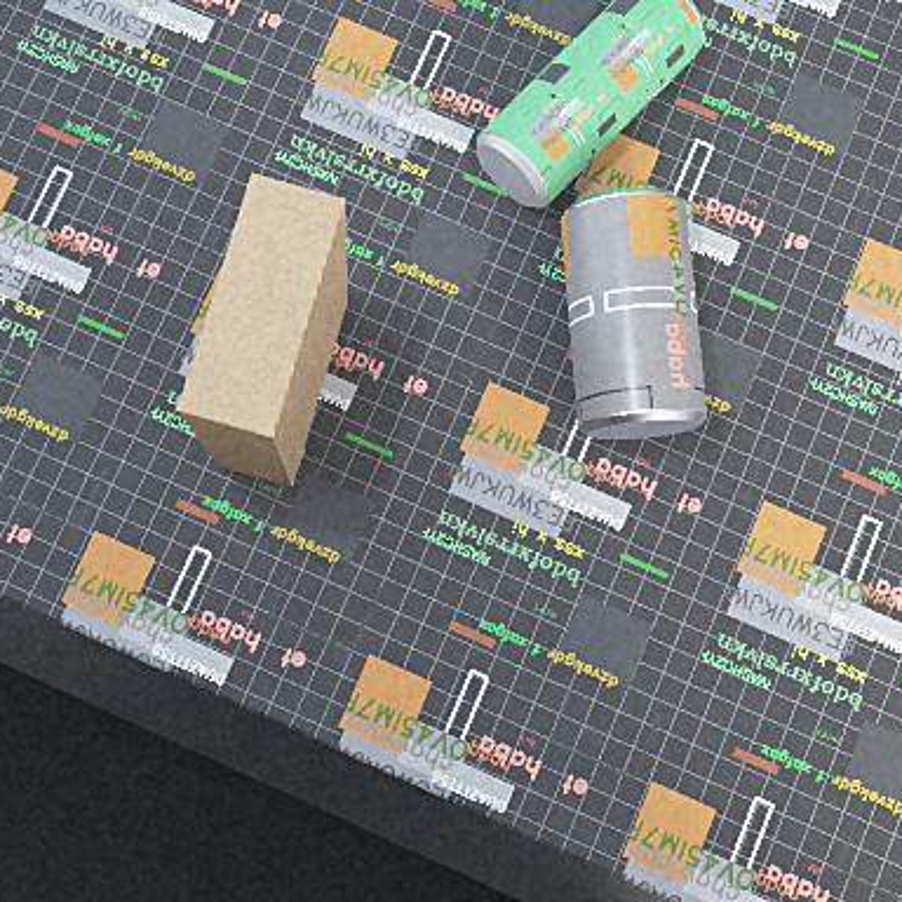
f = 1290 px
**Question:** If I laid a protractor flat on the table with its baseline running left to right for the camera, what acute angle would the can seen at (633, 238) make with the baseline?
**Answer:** about 86°

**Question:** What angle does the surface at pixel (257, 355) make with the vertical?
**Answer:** about 90°

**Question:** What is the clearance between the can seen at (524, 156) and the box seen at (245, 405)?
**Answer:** about 10.5 cm

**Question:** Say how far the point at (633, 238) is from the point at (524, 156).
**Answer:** about 7.3 cm

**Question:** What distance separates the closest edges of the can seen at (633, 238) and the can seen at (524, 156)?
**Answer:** about 1.1 cm

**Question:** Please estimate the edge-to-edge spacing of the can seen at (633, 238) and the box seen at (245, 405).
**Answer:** about 11.6 cm

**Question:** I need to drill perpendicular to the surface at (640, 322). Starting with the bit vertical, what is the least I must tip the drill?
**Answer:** about 7°

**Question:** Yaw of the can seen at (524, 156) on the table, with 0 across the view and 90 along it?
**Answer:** about 46°

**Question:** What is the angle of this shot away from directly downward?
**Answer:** about 10°

